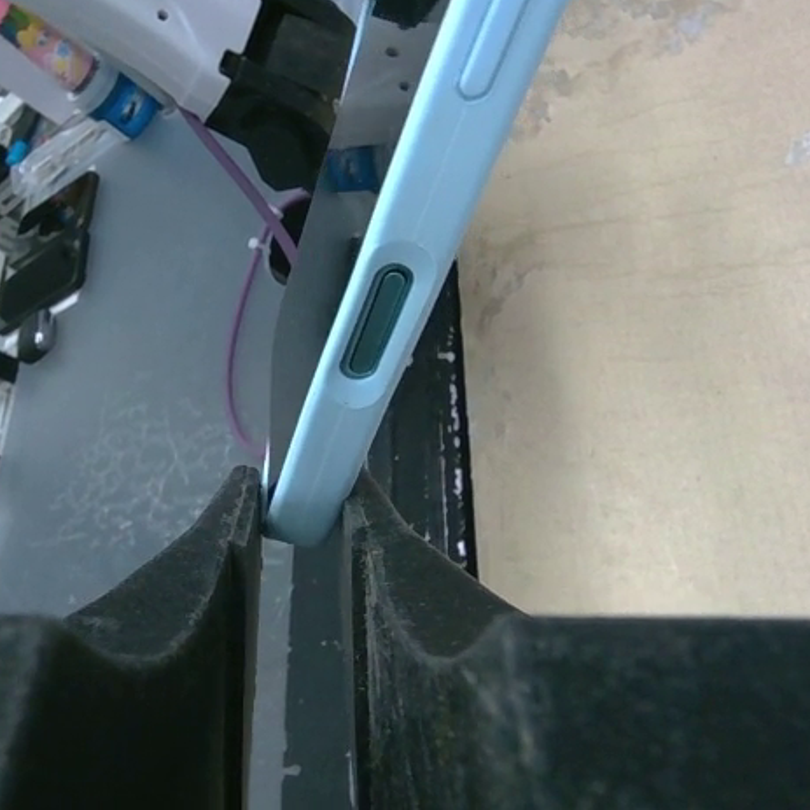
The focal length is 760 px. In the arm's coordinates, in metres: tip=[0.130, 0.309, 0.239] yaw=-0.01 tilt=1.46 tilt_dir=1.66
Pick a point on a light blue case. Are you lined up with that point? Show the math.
Light blue case: at (504, 13)
Where the gripper would land if lowered vertically: (682, 659)
Offset right in the image ~ 0.075 m, after correcting for the viewing angle (in raw pixels, the point is left of the landing spot)
Offset up in the image ~ 0.015 m
Image right, in the arm's axes = (cos(yaw), sin(yaw)) = (cos(-0.01), sin(-0.01)) = (1.000, -0.010)
Image up, in the arm's axes = (-sin(yaw), cos(yaw)) = (0.010, 1.000)
Move = offset right * image right + offset up * image up = 0.075 * (1.000, -0.010) + 0.015 * (0.010, 1.000) = (0.075, 0.014) m
Target = tip + move = (0.130, 0.309) + (0.075, 0.014) = (0.205, 0.323) m
Length of the move = sqrt(0.075**2 + 0.014**2) = 0.076 m
Lined up (within 0.02 m)? 0.076 >= 0.02, so no
